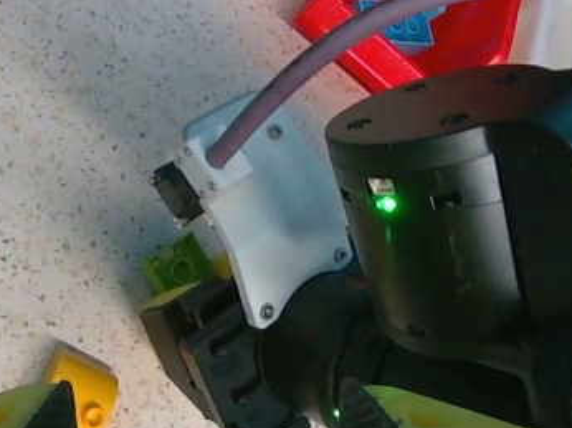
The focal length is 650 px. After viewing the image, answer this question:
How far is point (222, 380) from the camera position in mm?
238

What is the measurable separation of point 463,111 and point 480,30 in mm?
321

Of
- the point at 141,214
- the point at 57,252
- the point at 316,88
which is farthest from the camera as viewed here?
the point at 316,88

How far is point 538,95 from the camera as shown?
0.151 meters

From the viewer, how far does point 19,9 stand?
1.035ft

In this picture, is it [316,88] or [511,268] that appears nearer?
[511,268]

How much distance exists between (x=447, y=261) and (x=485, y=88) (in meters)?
0.045

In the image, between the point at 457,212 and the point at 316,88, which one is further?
the point at 316,88

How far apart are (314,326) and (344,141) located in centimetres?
8.8

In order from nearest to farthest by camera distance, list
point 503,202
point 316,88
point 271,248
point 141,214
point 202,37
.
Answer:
point 503,202, point 271,248, point 141,214, point 202,37, point 316,88

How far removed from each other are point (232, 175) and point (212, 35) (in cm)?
19.1

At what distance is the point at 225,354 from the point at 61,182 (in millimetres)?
134

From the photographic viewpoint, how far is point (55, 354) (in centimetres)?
28.8

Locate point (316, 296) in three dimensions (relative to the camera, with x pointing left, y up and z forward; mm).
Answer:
(-10, -29, 236)

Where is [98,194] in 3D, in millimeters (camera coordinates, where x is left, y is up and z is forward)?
(96, 10, 322)

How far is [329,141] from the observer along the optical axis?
0.546ft

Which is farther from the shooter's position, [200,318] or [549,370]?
[200,318]

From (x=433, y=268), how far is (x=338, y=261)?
3.73 inches

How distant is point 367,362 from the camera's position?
209 mm

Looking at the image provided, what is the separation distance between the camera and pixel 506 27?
16.95 inches

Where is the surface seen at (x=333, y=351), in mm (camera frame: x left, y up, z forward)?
(-15, -45, 219)

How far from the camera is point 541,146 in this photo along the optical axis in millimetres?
138

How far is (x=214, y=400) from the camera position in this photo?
237mm
